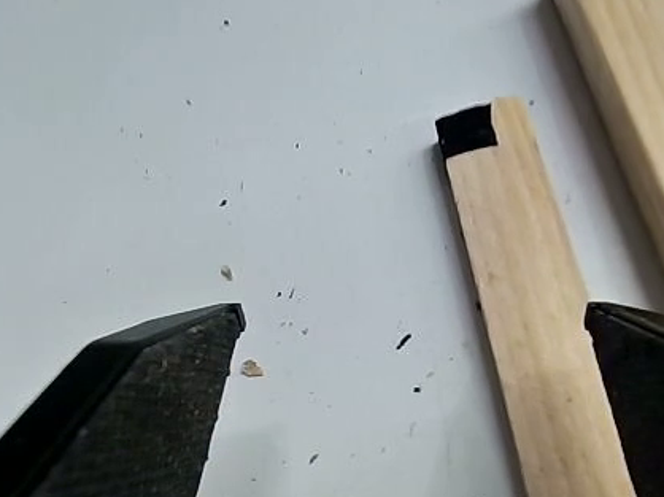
### How far off is the surface at (356, 477) from the crossbar at (528, 348) in centimetres? Round it. Answer in JSON.
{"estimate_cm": 5}

### Work out how much farther the surface at (177, 235) lies from the camera than the surface at (648, 24) does. [centimetres] Round it. Answer in JSON.
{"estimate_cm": 6}

### Of the surface at (200, 227) and the crossbar at (528, 348), which one is farther from the camera? Answer in JSON.
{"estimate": "surface at (200, 227)"}

### Tell me the distance between the camera and the surface at (248, 494). [centimetres] Round it. Answer in JSON.
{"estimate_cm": 13}

### Distance of the surface at (199, 448) from camera < 20 centimetres? Answer in JSON.
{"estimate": true}

